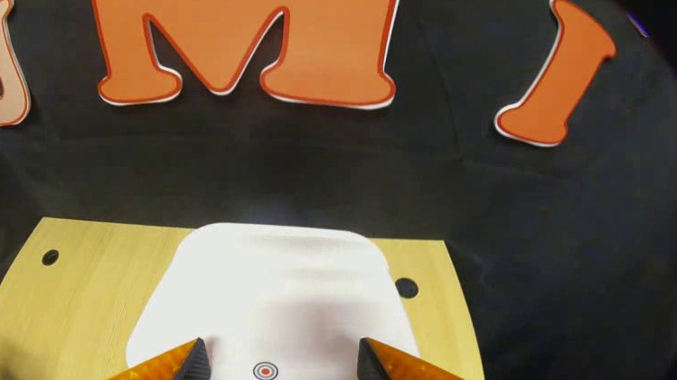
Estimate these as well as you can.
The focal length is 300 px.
depth check: point 107,347 vs point 138,81, which is farther
[A] point 138,81
[B] point 107,347
B
depth check: point 417,114 vs point 428,260, which is farther
[A] point 417,114
[B] point 428,260
B
depth check: point 341,173 vs point 359,59, which is farther
[A] point 341,173
[B] point 359,59
A
Point 434,155 is how far from the camera?
[A] 0.25 meters
[B] 0.40 meters
B
